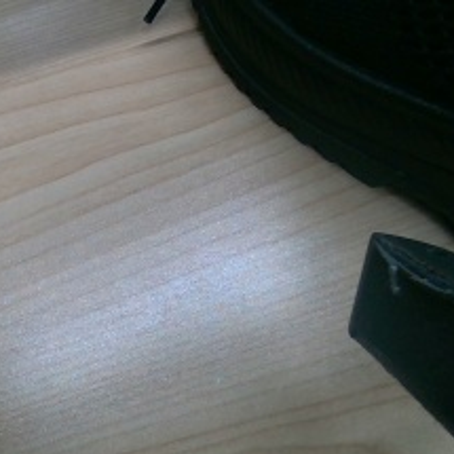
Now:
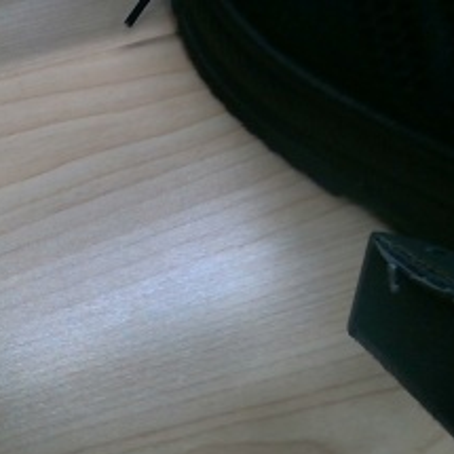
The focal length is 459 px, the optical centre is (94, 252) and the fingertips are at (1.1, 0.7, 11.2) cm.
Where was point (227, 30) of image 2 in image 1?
[252, 20]
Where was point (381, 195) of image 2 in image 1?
[423, 183]
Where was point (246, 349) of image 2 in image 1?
[285, 348]
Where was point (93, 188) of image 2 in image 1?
[120, 188]
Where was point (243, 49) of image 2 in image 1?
[271, 38]
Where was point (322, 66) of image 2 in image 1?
[357, 49]
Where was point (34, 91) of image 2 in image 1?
[56, 94]
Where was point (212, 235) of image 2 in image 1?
[244, 231]
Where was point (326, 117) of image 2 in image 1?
[362, 103]
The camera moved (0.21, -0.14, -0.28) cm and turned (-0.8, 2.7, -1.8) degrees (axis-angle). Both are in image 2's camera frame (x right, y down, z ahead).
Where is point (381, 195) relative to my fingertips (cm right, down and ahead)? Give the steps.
Match in image 1: (423, 183)
Lens distortion: small, but there's too little parallax to triangulate reliably
Estimated depth ≈ 13.1 cm
Right of the camera = (x - centre x) * depth / focal length = (381 - 94) * 13.1 / 459 = 8.2 cm
Down from the camera = (y - centre y) * depth / focal length = (195 - 252) * 13.1 / 459 = -1.6 cm
From the fingertips = (right, down, depth) - fingertips = (8.2, -1.6, 13.1) - (1.1, 0.7, 11.2) = (7.1, -2.3, 1.9) cm
Between the fingers? no
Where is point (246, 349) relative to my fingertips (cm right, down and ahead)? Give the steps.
Match in image 1: (285, 348)
Lens distortion: small, but there's too little parallax to triangulate reliably
Estimated depth ≈ 11.9 cm
Right of the camera = (x - centre x) * depth / focal length = (246 - 94) * 11.9 / 459 = 3.9 cm
Down from the camera = (y - centre y) * depth / focal length = (349 - 252) * 11.9 / 459 = 2.5 cm
From the fingertips = (right, down, depth) - fingertips = (3.9, 2.5, 11.9) - (1.1, 0.7, 11.2) = (2.8, 1.8, 0.7) cm
Between the fingers? no
